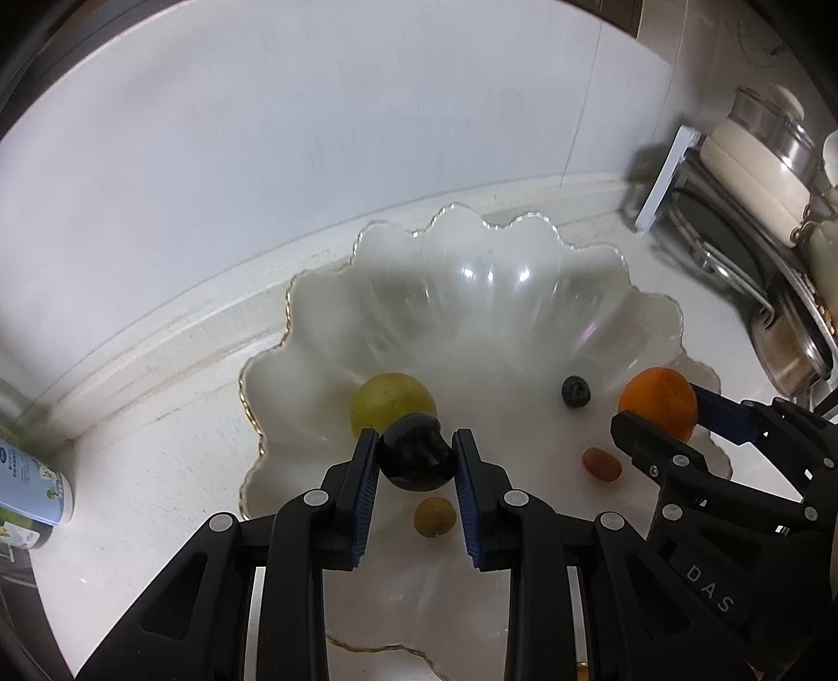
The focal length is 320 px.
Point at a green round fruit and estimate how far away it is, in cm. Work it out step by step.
Position in the image: (393, 401)
Opposite edges: (350, 413), (427, 389)
Apparent size = √((427 - 350)² + (413 - 389)²) = 81 px
Actual size ≈ 4.3 cm
Depth = focal length × actual size / apparent size = 320 × 4.3 / 81 = 17.0 cm
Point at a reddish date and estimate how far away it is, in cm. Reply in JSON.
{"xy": [603, 464], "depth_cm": 17.0}
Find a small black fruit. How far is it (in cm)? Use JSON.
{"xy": [417, 459], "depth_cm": 10.3}
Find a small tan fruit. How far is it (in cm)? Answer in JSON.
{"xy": [433, 516], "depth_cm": 15.2}
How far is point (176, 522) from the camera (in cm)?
15.8
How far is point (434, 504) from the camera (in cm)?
15.6
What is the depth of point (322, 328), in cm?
18.3
